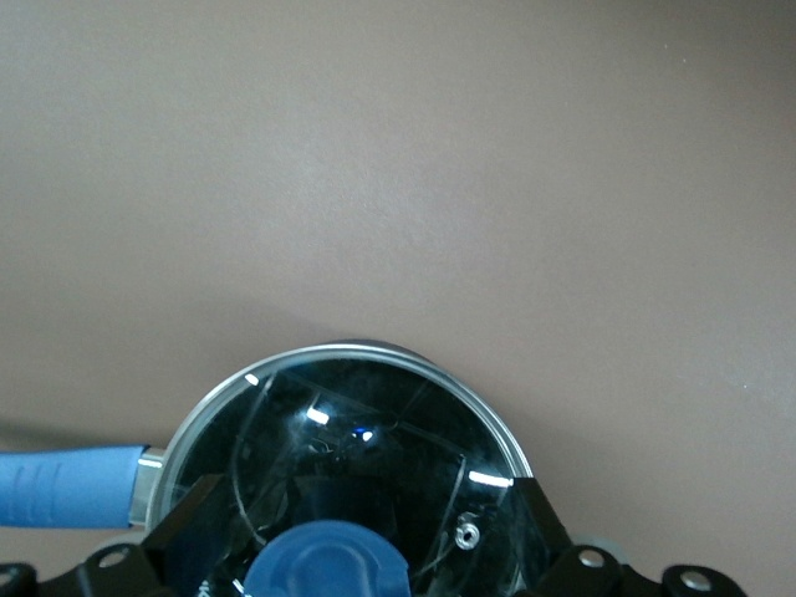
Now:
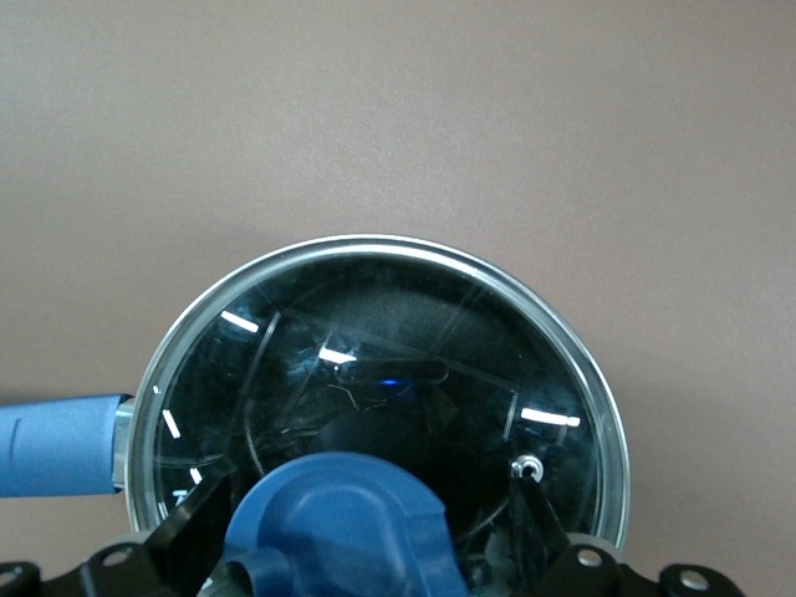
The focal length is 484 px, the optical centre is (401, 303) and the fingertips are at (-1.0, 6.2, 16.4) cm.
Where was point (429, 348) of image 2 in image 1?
[396, 412]
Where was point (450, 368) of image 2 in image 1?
[410, 432]
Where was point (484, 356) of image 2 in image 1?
[438, 424]
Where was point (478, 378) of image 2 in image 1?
[432, 441]
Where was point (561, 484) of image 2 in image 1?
[495, 541]
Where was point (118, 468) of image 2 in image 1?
[137, 507]
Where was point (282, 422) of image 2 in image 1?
[276, 468]
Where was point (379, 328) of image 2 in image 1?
[357, 395]
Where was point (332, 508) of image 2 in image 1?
[325, 559]
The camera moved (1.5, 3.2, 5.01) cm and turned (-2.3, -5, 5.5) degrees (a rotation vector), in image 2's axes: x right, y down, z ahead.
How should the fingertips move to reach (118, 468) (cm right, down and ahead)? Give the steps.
Same point in image 1: (137, 507)
Lens distortion: small
Corrected for the turn = (137, 507) rotated by (2.3, 5, -5.5) degrees = (211, 498)
Parallax in x = 211 - 118 = 93 px
Pixels from centre = 211 - 401 = -190 px
Depth = (focal length * move right - pixels from centre * move ahead) / parallax = (484 * 1.5 - (-190) * 5.01) / 93 = (726 - (-951.9)) / 93 = 1677.9 / 93 = 18.0 cm
Right of the camera = (x - centre x) * depth / focal length = (118 - 401) * 18.0 / 484 = -10.5 cm
Down from the camera = (y - centre y) * depth / focal length = (468 - 303) * 18.0 / 484 = 6.1 cm
From the fingertips = (right, down, depth) - fingertips = (-10.5, 6.1, 18.0) - (-1.0, 6.2, 16.4) = (-9.5, -0.1, 1.6) cm
If I closed now, would that point be between the fingertips? no
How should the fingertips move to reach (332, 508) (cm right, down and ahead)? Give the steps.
Same point in image 1: (325, 559)
Lens distortion: small
Corrected for the turn = (325, 559) rotated by (2.3, 5, -5.5) degrees = (392, 537)
Parallax in x = 392 - 332 = 60 px
Pixels from centre = 392 - 401 = -9 px
Depth = (focal length * move right - pixels from centre * move ahead) / parallax = (484 * 1.5 - (-9) * 5.01) / 60 = (726 - (-45.09)) / 60 = 771.09 / 60 = 12.9 cm
Right of the camera = (x - centre x) * depth / focal length = (332 - 401) * 12.9 / 484 = -1.8 cm
Down from the camera = (y - centre y) * depth / focal length = (508 - 303) * 12.9 / 484 = 5.5 cm
From the fingertips = (right, down, depth) - fingertips = (-1.8, 5.5, 12.9) - (-1.0, 6.2, 16.4) = (-0.8, -0.7, -3.5) cm
If I closed now, would that point be between the fingertips? maybe
